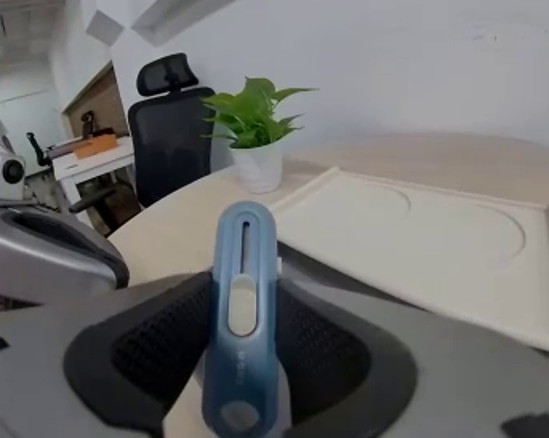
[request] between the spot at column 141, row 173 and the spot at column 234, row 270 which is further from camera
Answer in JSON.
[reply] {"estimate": "spot at column 141, row 173"}
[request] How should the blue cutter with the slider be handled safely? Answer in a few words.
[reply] Keep the blade retracted; hold the handle.
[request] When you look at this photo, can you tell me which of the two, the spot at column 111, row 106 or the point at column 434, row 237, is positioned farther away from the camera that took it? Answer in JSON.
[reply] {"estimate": "spot at column 111, row 106"}
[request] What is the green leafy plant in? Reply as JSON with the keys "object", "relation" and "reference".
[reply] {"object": "green leafy plant", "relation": "in", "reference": "white pot"}
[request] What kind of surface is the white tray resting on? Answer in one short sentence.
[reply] It is resting on a light-coloured table with a curved edge.
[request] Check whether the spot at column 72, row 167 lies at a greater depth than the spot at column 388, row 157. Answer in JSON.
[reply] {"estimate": true}
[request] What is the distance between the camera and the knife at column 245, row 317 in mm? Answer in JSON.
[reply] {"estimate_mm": 112}
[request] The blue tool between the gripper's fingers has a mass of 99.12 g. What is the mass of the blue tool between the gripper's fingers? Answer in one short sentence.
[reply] The blue tool has a mass of 99.12 g.
